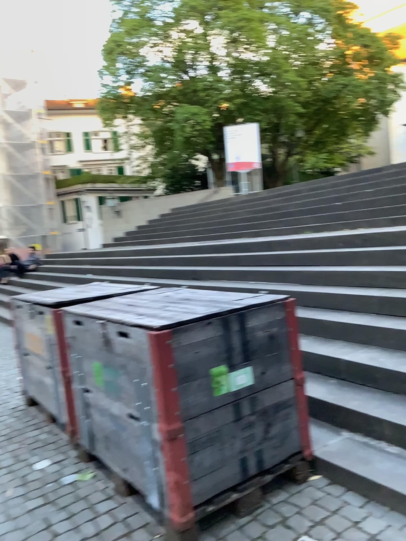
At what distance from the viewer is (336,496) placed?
2.12 meters

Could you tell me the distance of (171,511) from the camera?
1.98 metres

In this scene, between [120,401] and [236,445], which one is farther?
[120,401]

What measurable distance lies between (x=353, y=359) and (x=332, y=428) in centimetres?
52

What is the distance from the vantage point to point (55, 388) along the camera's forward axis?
3.35 metres

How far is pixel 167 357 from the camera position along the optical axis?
185 cm

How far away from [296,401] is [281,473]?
1.17 ft

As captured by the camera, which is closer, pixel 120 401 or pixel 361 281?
pixel 120 401

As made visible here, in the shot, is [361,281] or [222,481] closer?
[222,481]

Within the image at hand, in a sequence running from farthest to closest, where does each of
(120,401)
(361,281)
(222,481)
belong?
(361,281) > (120,401) > (222,481)

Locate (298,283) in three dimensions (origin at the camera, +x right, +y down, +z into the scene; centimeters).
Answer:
(94, 18, 436)

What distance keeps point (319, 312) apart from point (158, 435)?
2.13m

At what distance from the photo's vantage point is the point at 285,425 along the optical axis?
2.21m

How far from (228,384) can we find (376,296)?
80.2 inches

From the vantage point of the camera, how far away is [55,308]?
3016mm

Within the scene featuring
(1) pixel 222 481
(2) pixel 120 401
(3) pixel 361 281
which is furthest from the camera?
(3) pixel 361 281

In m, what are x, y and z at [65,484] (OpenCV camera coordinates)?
(-0.77, 1.24, 2.52)

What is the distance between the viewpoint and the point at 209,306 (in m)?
2.17

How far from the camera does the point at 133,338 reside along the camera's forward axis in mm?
2068

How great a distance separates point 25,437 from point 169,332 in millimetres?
2023

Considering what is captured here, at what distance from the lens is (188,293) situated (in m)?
2.68

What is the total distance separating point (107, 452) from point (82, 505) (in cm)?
30

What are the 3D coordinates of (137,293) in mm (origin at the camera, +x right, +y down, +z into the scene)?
(-423, 191, 2918)
